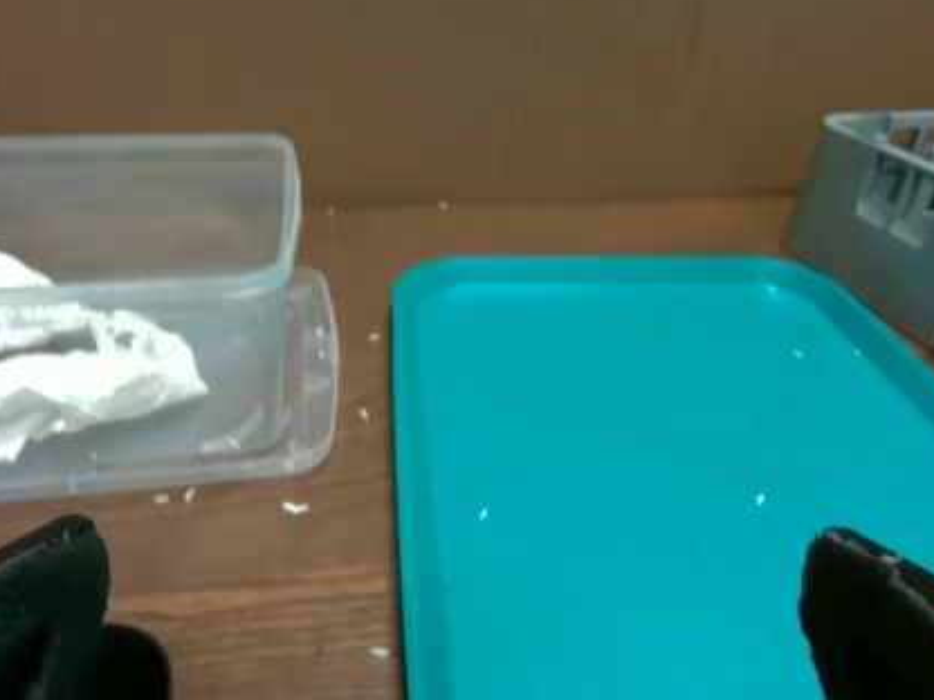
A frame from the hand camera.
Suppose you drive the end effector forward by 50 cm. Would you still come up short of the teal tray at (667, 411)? No.
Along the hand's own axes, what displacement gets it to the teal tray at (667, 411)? Right 11.2 cm, down 15.3 cm, forward 25.2 cm.
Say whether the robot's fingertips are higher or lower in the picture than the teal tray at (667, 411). Lower.
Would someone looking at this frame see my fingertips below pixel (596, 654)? No.
